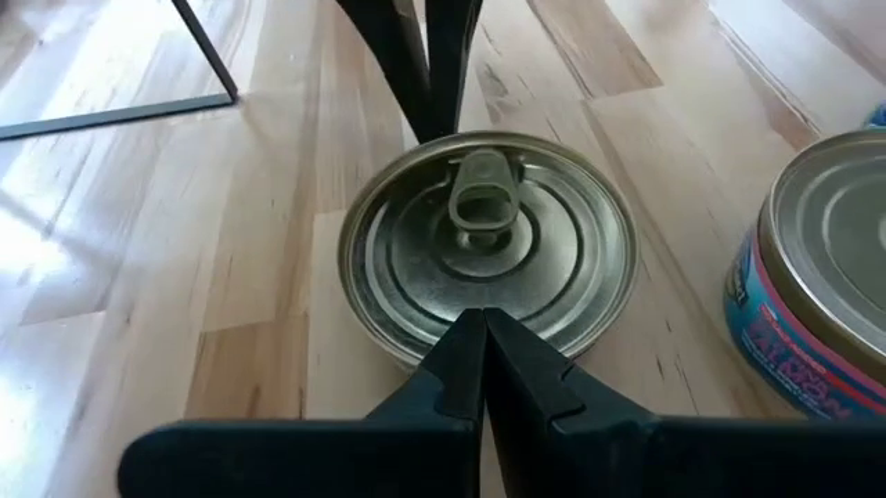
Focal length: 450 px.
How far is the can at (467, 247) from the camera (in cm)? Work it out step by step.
Real size ~ 8.3 cm
Edge pixels: (337, 255), (636, 237)
Apparent size = sqrt((636 - 337)**2 + (255 - 237)**2) = 300 px
Depth = focal length * real size / apparent size = 450 * 8.3 / 300 = 12.5 cm
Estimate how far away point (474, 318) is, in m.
0.098
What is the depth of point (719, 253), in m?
0.166
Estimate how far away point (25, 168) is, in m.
0.245
